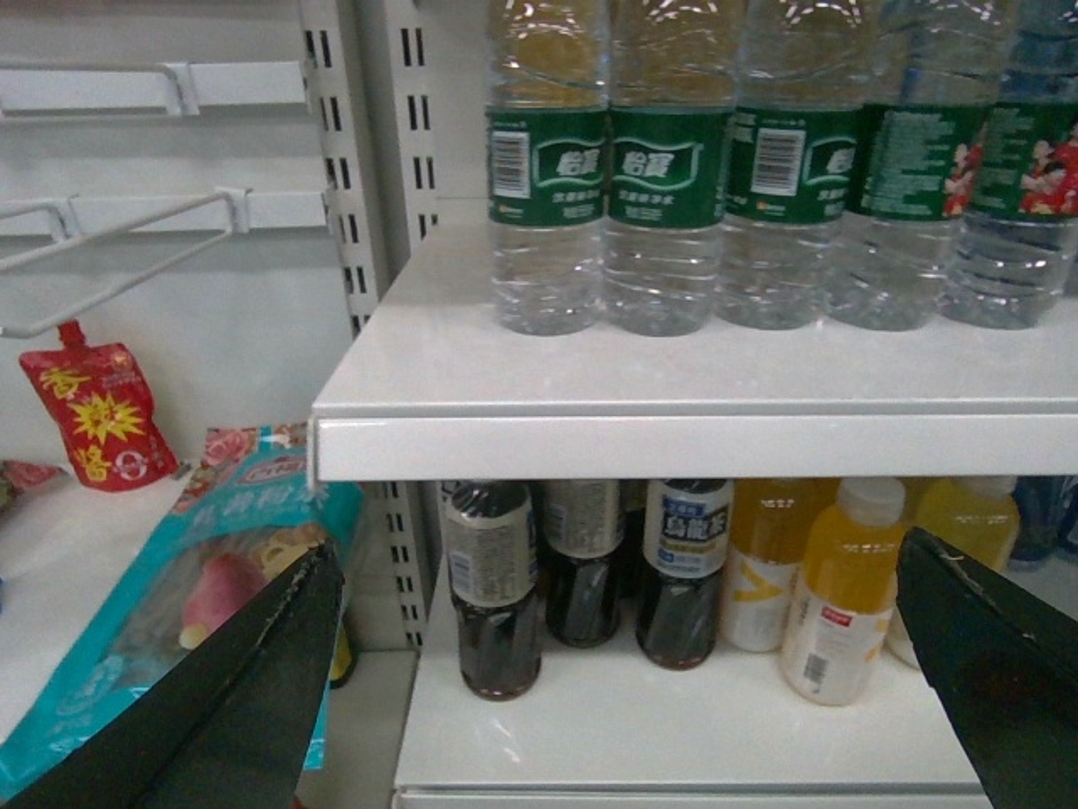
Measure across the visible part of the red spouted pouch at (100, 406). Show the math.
True span ≈ 9.1 cm
Endpoints: (59, 427), (145, 384)
Apparent span = √((145 − 59)² + (427 − 384)²) = 96 px
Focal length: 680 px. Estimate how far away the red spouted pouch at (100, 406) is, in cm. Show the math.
Depth = focal length × true span / apparent span = 680 × 9.1 / 96 = 64.5 cm
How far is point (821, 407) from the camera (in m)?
0.312
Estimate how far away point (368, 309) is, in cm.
66.4
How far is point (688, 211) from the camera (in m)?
0.341
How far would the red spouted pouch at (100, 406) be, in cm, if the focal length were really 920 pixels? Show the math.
Depth = focal length × true span / apparent span = 920 × 9.1 / 96 = 87.2 cm
